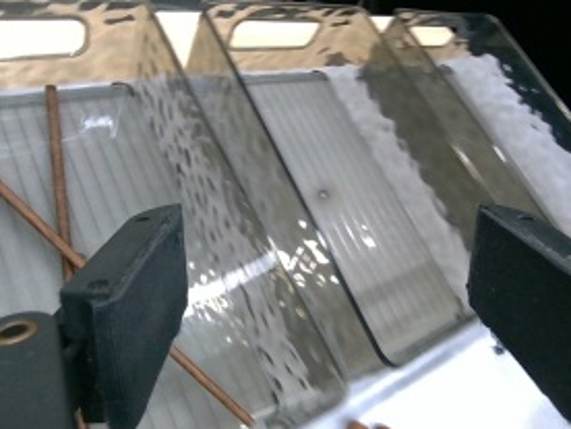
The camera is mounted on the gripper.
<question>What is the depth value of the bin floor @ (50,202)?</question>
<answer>0.270 meters.</answer>
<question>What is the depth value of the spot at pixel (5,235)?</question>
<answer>0.250 meters.</answer>
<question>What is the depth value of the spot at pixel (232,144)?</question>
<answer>0.297 meters.</answer>
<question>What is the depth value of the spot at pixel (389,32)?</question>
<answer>0.405 meters.</answer>
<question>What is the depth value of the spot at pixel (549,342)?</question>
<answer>0.078 meters.</answer>
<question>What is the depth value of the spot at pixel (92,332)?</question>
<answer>0.065 meters.</answer>
